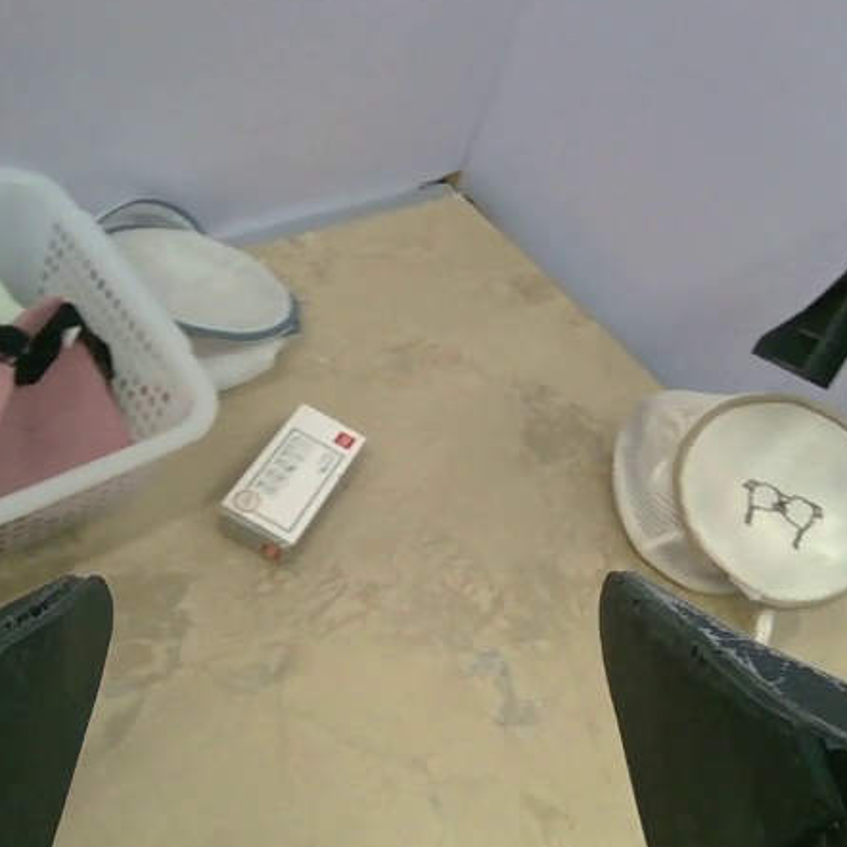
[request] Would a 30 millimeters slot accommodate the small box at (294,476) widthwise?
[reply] No.
